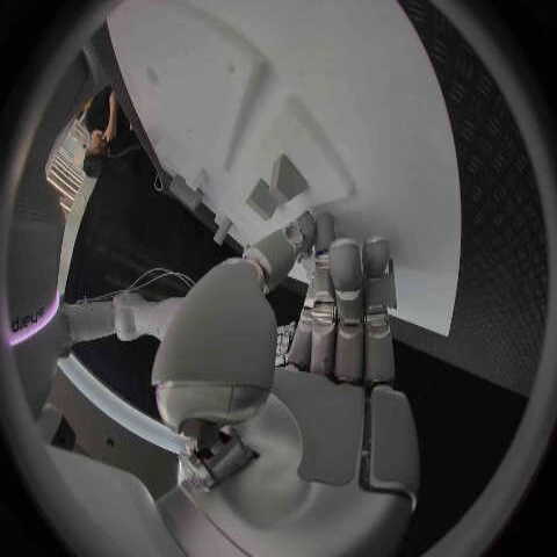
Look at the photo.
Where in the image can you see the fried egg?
no fried egg in view
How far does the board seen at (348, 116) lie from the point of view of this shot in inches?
2.0 inches
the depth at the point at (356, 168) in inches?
2.7 inches
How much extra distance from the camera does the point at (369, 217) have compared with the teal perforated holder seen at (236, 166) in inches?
not visible
